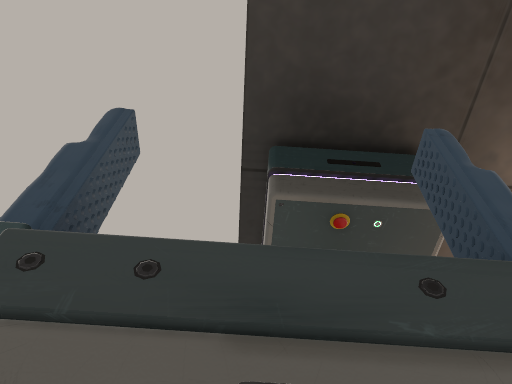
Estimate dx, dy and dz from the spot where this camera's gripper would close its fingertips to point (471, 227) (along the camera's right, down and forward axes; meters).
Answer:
(0.054, 0.031, -0.045)

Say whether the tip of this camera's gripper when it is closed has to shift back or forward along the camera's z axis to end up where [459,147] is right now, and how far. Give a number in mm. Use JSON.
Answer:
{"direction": "back", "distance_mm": 19}

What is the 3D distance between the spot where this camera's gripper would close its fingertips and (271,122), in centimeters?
97.2

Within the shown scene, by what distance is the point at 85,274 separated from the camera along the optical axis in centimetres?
7.0

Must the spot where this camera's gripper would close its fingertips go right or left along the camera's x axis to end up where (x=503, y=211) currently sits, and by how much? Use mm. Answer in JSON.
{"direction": "right", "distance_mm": 60}

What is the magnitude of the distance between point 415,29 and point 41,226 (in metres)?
1.042

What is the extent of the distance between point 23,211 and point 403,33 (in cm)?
103.3

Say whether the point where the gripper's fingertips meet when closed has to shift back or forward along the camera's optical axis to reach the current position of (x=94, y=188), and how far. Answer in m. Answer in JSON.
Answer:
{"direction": "back", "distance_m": 0.040}

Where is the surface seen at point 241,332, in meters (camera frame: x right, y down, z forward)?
(-0.002, 0.022, 0.064)

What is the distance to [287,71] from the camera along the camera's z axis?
1034mm

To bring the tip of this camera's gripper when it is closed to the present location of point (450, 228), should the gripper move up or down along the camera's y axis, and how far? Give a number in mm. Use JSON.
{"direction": "down", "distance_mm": 32}

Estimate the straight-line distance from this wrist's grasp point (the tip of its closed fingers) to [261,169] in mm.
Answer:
1047

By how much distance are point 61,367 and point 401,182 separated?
102.4cm

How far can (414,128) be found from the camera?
111.1 cm

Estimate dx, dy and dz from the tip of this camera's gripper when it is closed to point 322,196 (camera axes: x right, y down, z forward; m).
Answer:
(0.145, 0.031, 0.779)

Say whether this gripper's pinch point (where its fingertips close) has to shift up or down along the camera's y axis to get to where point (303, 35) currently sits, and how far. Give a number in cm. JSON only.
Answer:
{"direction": "up", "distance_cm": 35.7}

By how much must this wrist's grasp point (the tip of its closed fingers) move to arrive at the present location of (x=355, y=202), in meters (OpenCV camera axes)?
(0.222, 0.045, 0.782)

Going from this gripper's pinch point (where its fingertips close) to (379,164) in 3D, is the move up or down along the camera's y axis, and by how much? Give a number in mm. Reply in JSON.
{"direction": "up", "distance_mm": 52}

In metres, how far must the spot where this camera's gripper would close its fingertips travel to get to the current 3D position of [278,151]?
0.938

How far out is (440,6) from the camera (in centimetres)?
93.2
